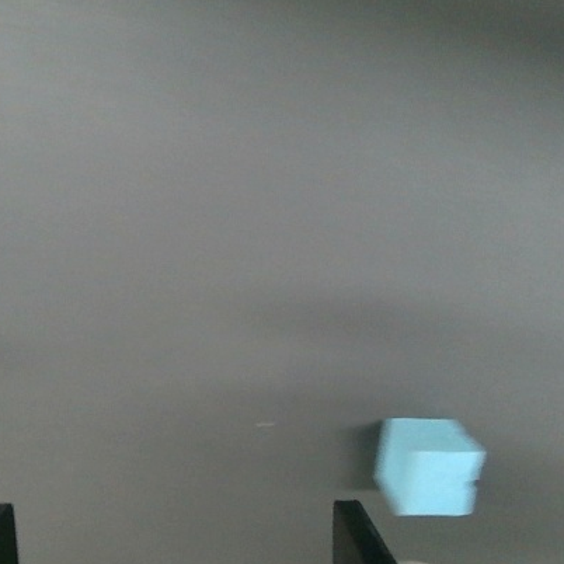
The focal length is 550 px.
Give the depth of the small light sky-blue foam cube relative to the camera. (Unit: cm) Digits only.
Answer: 43.7
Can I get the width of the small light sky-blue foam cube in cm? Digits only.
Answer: 9.5
